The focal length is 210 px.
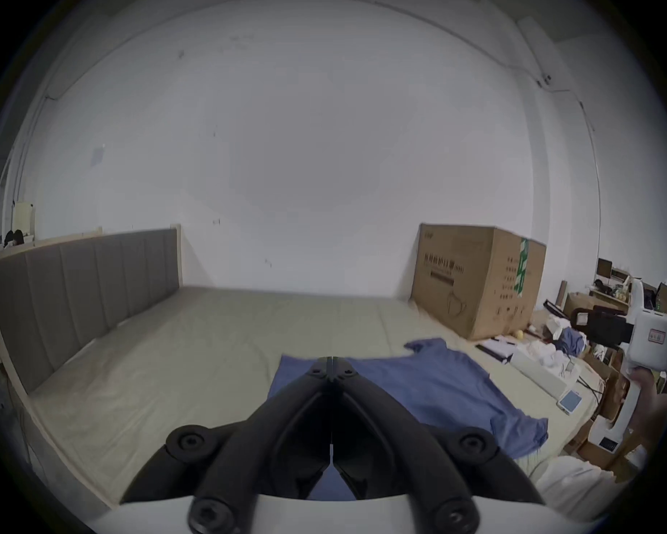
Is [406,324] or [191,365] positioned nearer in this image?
[191,365]

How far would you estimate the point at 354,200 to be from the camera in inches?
45.51

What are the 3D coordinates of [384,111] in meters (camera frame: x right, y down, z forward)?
(0.329, -1.003, 1.058)

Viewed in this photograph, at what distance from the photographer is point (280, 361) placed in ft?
1.782

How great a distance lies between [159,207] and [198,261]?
47.4cm

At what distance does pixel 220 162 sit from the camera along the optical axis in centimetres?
100.3

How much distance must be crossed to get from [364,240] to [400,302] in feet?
1.419

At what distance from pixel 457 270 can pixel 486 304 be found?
0.230m

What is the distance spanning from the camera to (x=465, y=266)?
2.697ft

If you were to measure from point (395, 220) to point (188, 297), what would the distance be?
1.272 meters

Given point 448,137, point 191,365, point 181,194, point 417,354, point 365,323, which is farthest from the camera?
point 448,137

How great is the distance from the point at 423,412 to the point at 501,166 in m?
1.914

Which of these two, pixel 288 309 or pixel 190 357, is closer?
pixel 190 357

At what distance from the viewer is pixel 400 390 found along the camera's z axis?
0.457 meters

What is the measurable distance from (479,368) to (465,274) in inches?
17.81

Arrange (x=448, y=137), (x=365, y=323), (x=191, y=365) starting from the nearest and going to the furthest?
(x=191, y=365) < (x=365, y=323) < (x=448, y=137)

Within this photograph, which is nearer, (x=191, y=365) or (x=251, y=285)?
(x=191, y=365)

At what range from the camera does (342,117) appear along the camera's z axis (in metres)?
1.040

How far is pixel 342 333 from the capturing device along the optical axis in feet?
2.498

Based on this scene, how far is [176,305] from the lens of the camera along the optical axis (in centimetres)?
78.8

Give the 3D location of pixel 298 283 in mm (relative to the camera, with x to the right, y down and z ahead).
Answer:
(-207, 95, 1206)

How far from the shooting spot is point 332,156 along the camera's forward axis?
1088 millimetres

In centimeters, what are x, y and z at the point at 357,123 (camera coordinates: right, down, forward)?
(14.9, -88.3, 105.9)
